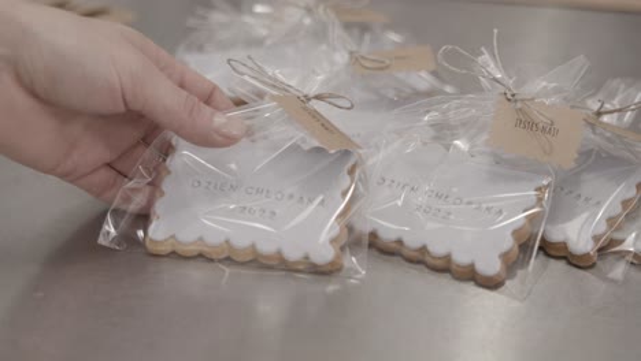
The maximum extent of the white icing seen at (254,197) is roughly eight centimetres.
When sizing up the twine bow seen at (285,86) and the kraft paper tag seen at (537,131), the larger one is the twine bow.
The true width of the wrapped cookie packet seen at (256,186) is eleven centimetres.
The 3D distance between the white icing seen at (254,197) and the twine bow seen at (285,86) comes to six centimetres.
